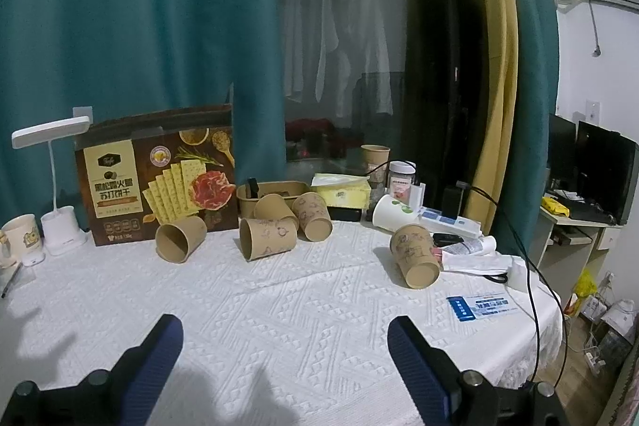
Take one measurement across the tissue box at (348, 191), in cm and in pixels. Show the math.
Physical size ≈ 12.7 cm
Edge pixels: (311, 188), (369, 193)
Size in pixels = sqrt((369 - 311)^2 + (193 - 188)^2) = 58 px
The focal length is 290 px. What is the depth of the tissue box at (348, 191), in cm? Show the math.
Depth = focal length * physical size / size in pixels = 290 * 12.7 / 58 = 63.5 cm
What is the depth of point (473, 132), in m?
0.882
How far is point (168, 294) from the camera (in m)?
0.417
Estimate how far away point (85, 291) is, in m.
0.410
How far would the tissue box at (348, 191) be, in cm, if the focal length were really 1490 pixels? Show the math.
Depth = focal length * physical size / size in pixels = 1490 * 12.7 / 58 = 326.3 cm
